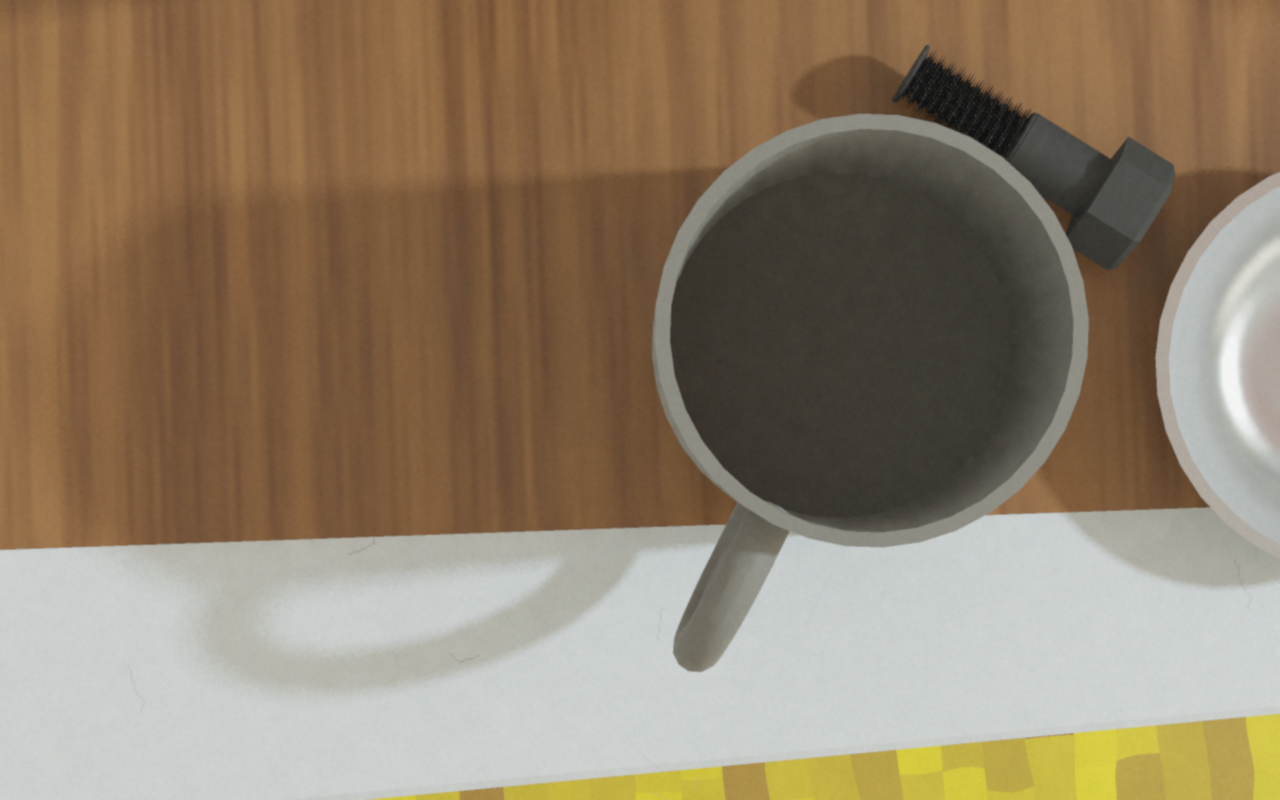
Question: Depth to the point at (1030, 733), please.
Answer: 681mm

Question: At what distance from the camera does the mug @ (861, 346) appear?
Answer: 677mm

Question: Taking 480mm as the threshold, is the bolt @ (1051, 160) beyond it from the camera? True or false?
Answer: true

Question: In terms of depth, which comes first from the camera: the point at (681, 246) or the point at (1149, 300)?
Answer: the point at (681, 246)

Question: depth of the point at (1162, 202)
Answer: 657mm

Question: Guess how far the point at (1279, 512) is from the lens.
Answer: 668mm

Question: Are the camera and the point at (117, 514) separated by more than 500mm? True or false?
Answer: true

